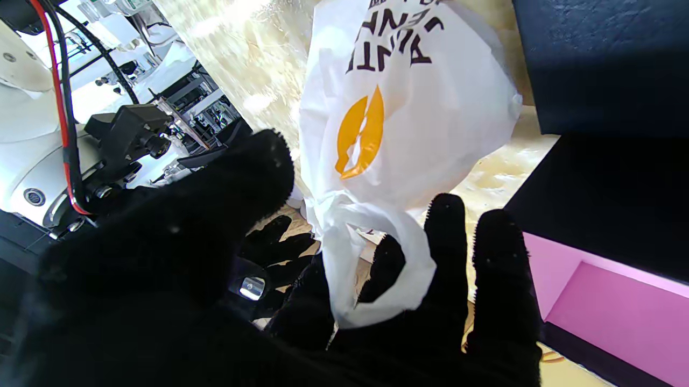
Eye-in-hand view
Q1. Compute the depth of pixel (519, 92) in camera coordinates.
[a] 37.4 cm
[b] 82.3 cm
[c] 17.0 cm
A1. [c]

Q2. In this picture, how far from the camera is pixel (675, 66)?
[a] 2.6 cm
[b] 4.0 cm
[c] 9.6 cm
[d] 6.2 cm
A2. [c]

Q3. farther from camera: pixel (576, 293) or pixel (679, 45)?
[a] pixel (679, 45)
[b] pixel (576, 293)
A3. [b]

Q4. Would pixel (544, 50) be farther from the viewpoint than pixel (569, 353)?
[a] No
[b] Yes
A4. [a]

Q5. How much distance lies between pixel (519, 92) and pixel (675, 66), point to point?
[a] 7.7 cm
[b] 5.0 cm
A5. [a]

